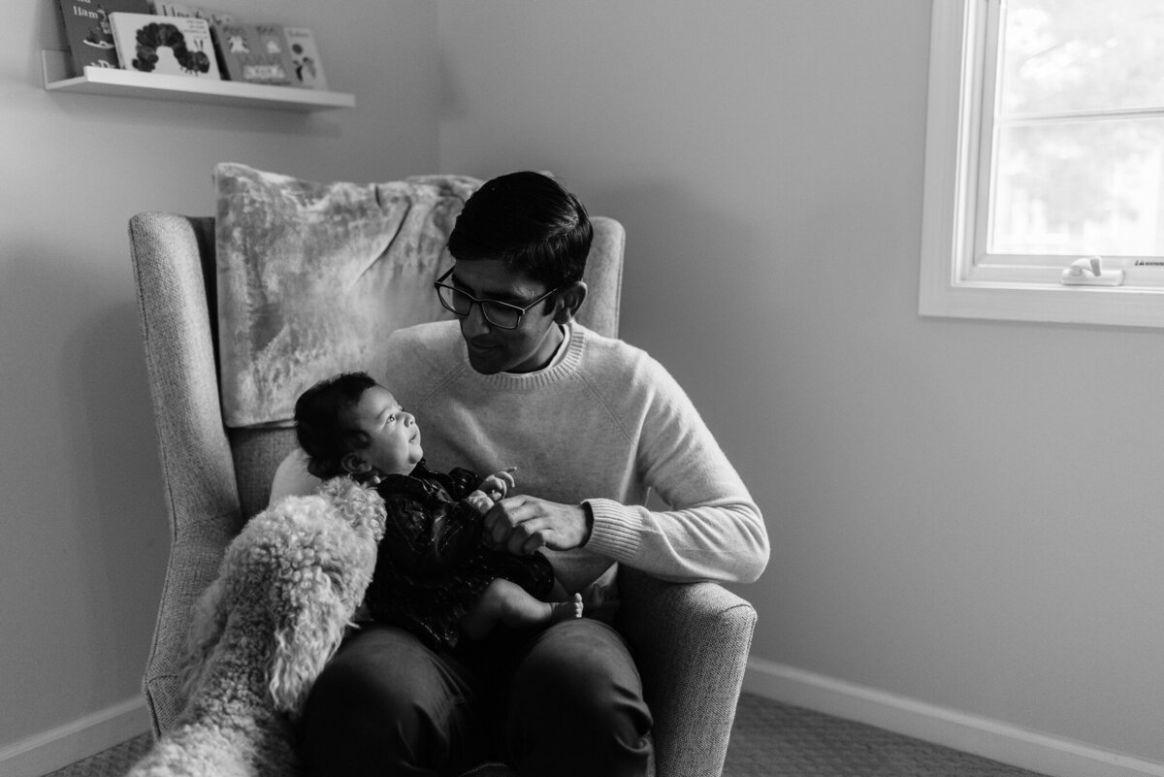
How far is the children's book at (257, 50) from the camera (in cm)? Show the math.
Opposite edges: (218, 53), (290, 53)
True span ≈ 14.4 cm
Span in the image = 290 - 218 = 72 px
Focal length ≈ 1040 px
Depth = focal length * true span / span in the image = 1040 * 14.4 / 72 = 208.0 cm
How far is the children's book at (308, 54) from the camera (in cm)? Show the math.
Opposite edges: (300, 27), (311, 89)
True span ≈ 13.4 cm
Span in the image = sqrt((311 - 300)^2 + (89 - 27)^2) = 63 px
Depth = focal length * true span / span in the image = 1040 * 13.4 / 63 = 221.2 cm
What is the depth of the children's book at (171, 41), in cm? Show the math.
Opposite edges: (113, 40), (214, 49)
True span ≈ 18.9 cm
Span in the image = sqrt((214 - 113)^2 + (49 - 40)^2) = 101 px
Depth = focal length * true span / span in the image = 1040 * 18.9 / 101 = 194.6 cm
